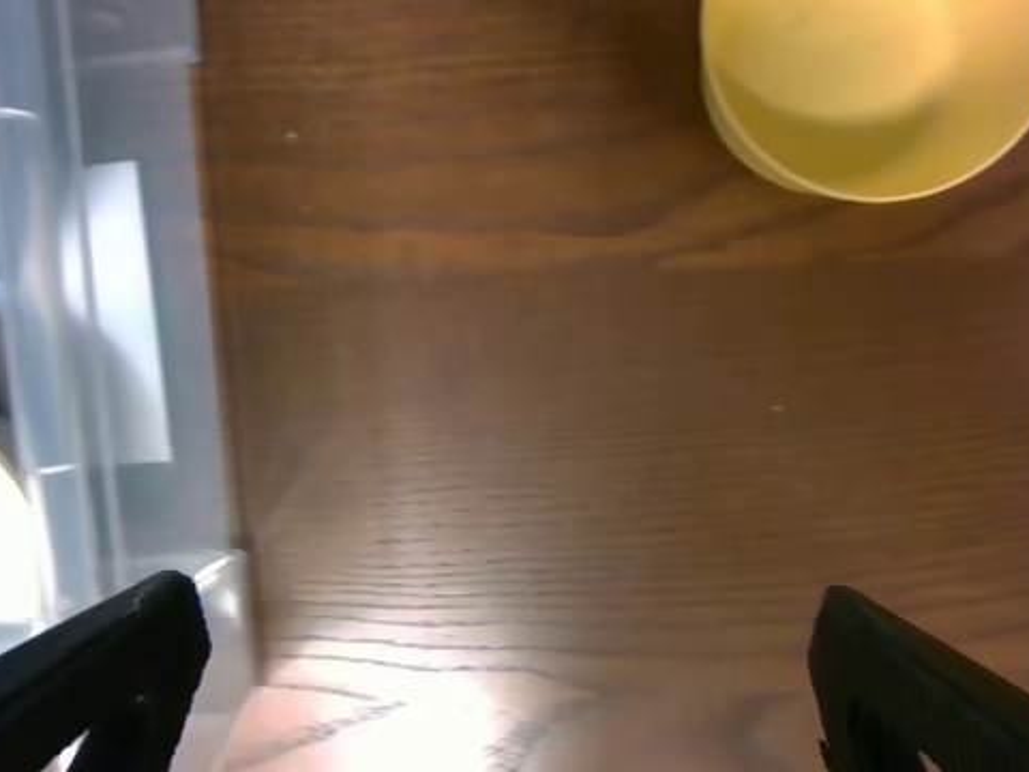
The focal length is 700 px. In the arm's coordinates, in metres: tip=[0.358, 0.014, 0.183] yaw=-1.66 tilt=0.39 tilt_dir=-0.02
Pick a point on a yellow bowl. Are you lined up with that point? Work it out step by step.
Yellow bowl: at (873, 95)
Going straight down, the gripper lands at: (513, 448)
Error right in the image ≈ 0.140 m
Error up in the image ≈ 0.141 m
Image right, in the arm's axes = (cos(yaw), sin(yaw)) = (cos(-1.66), sin(-1.66)) = (-0.089, -0.996)
Image up, in the arm's axes = (-sin(yaw), cos(yaw)) = (0.996, -0.089)
Move = error right × image right + error up × image up = 0.140 × (-0.089, -0.996) + 0.141 × (0.996, -0.089) = (0.128, -0.152) m
New position = tip + move = (0.358, 0.014) + (0.128, -0.152) = (0.486, -0.138) m
Distance to move = √(0.128² + (-0.152)²) = 0.199 m
Lined up (within 0.02 m)? 0.199 ≥ 0.02, so no
